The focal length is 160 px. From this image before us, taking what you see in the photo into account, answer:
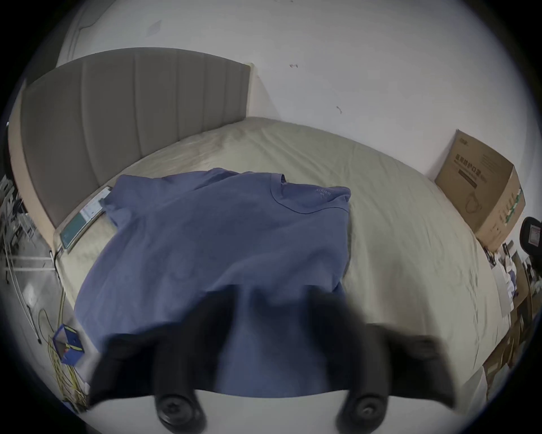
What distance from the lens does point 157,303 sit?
0.354 ft

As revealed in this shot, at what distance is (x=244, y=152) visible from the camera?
415 mm

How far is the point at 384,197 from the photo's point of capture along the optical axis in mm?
352

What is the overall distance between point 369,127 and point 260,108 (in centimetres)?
72.8

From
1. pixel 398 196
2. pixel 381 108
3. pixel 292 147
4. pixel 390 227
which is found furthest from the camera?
pixel 381 108

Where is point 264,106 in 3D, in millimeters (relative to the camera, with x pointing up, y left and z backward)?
(741, 48, -910)

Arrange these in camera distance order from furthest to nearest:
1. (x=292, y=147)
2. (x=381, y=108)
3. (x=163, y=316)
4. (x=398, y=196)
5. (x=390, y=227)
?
(x=381, y=108)
(x=292, y=147)
(x=398, y=196)
(x=390, y=227)
(x=163, y=316)

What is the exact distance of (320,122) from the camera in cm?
88.6

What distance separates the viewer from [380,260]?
0.203 metres

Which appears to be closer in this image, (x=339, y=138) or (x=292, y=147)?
(x=292, y=147)

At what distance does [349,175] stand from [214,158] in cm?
35.9

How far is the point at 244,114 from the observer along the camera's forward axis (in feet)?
2.858

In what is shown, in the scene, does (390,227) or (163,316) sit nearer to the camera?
(163,316)

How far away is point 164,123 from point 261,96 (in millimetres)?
753

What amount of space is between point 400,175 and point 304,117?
67.6 cm

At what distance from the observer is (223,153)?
0.394m

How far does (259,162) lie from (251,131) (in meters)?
0.315

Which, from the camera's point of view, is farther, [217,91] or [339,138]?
[339,138]

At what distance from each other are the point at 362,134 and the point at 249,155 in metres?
0.869

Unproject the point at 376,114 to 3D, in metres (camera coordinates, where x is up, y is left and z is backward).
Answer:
(0.649, -0.662, -0.726)

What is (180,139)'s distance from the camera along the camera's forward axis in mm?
482

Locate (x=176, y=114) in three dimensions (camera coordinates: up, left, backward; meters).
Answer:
(0.349, 0.320, -0.407)

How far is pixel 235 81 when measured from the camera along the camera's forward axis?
628 mm
